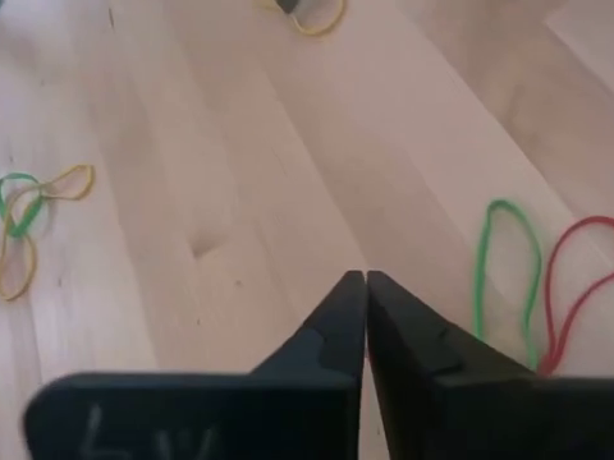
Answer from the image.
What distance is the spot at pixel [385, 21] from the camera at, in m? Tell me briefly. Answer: The distance from the camera to the spot at pixel [385, 21] is 0.250m.
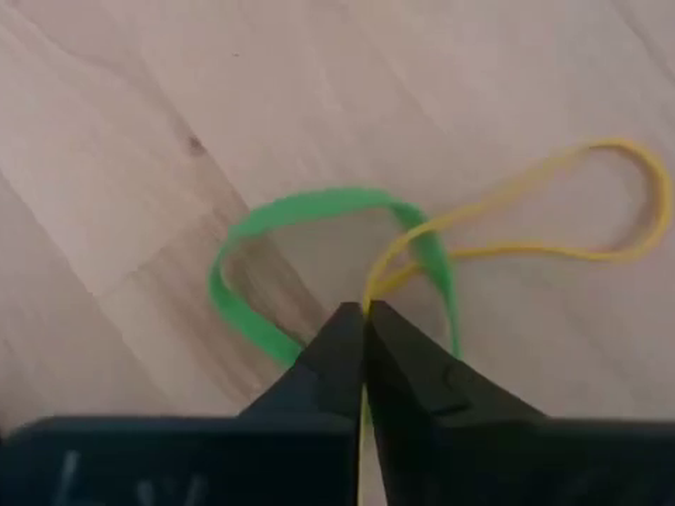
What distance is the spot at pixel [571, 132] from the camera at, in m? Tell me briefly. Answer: The distance from the camera to the spot at pixel [571, 132] is 0.102m.
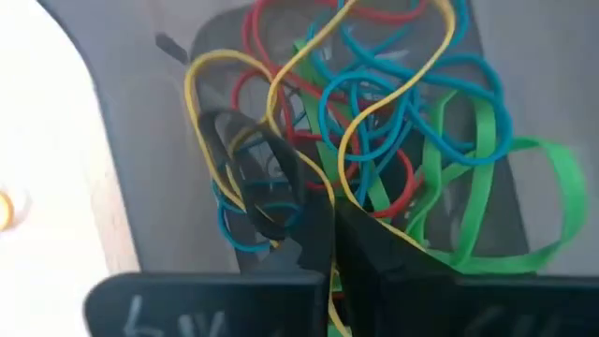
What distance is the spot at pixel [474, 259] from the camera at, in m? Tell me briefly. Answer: The distance from the camera to the spot at pixel [474, 259] is 0.122m.
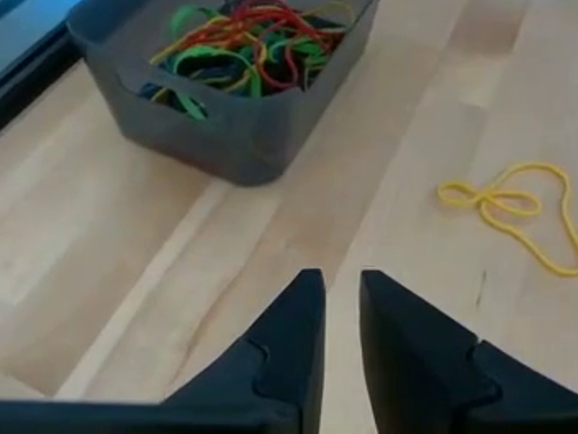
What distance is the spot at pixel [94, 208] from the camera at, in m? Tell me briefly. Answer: The distance from the camera to the spot at pixel [94, 208] is 0.310m.
